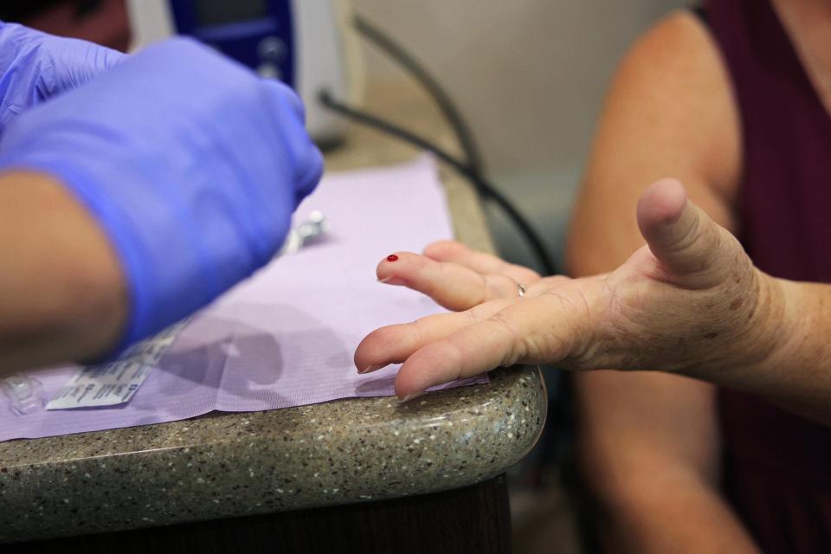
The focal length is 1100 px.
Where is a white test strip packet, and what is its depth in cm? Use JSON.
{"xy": [115, 375], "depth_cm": 40.6}
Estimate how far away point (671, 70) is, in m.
0.575
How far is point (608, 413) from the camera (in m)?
0.548
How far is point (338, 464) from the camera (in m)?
0.364
